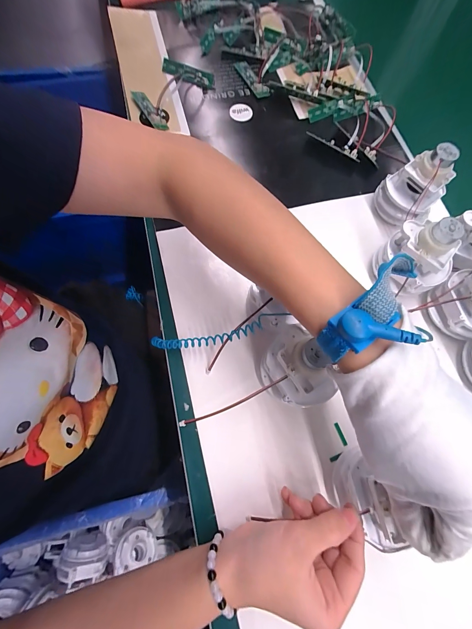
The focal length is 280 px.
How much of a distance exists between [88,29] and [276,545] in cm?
126.6

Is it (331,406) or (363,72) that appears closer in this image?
(331,406)

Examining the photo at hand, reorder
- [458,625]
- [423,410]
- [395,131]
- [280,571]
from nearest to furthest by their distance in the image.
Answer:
[423,410] → [280,571] → [458,625] → [395,131]

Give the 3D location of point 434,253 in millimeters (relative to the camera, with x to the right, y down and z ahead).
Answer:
(193, -60, 270)

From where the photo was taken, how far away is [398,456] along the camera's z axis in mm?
146

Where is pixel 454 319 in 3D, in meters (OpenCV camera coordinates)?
(0.222, 0.005, 0.281)

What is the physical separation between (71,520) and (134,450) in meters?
0.118

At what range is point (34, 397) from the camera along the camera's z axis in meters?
0.250

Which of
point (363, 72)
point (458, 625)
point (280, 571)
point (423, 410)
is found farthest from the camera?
point (363, 72)

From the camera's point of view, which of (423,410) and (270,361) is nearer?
(423,410)

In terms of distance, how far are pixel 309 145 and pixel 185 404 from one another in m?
0.385

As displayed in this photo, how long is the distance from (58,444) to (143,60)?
0.542 meters

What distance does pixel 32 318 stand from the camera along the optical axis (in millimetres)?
254

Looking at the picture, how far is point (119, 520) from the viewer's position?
0.508 metres

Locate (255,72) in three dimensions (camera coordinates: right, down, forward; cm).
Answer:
(3.1, -38.0, 43.3)

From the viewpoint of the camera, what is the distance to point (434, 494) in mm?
142

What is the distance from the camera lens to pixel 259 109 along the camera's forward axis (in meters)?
0.422

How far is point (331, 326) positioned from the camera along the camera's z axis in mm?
149

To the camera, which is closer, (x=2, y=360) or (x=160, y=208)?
(x=160, y=208)

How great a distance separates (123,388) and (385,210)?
0.432m

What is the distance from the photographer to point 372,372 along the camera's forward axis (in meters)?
0.142

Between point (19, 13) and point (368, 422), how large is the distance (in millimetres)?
1408

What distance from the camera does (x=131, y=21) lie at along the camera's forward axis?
45.1 cm
